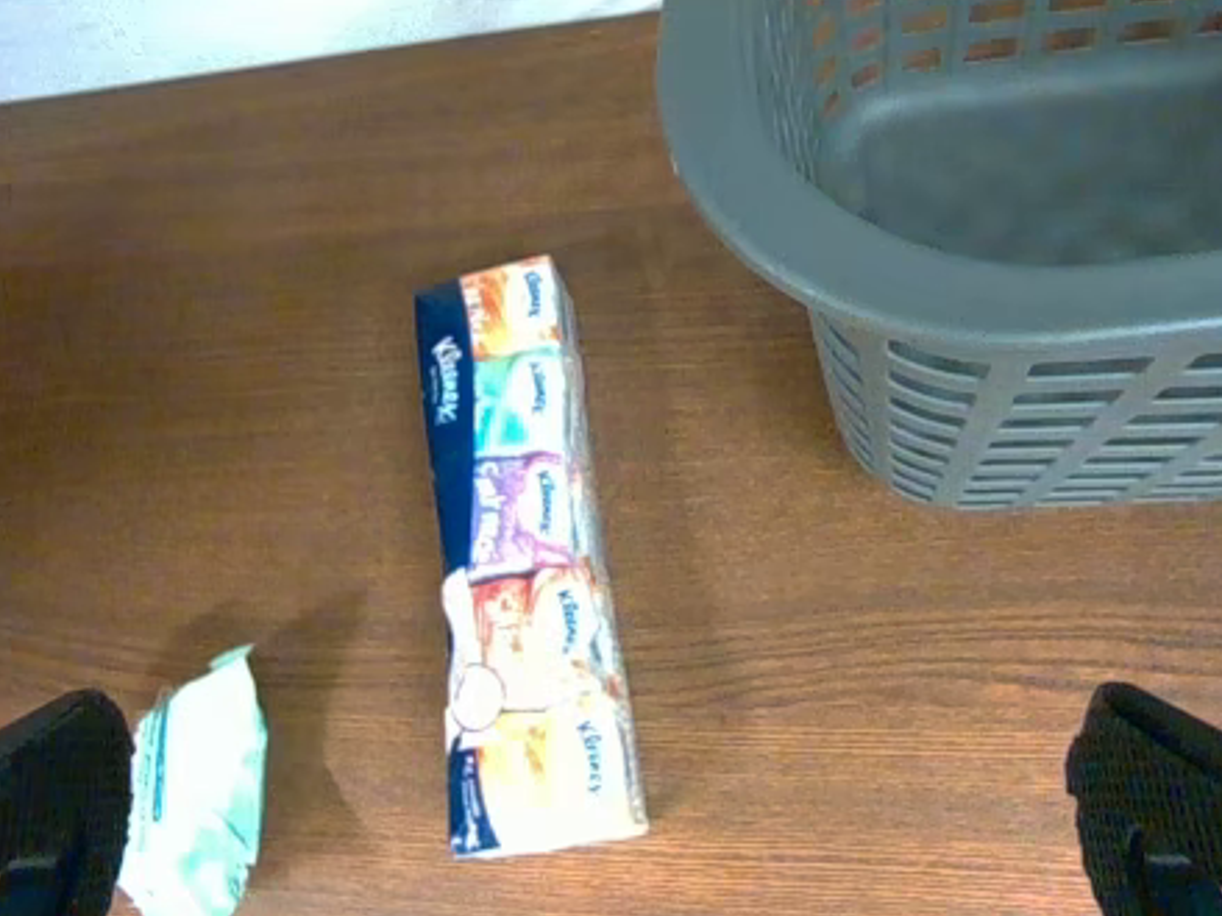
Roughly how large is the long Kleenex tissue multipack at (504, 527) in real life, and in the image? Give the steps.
True size ≈ 26.2 cm
Edges: (469, 277), (550, 848)
Size in pixels = √((550 − 469)² + (848 − 277)²) = 577 px
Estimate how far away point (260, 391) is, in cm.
51.9
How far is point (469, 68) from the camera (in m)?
0.58
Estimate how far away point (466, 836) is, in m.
0.35
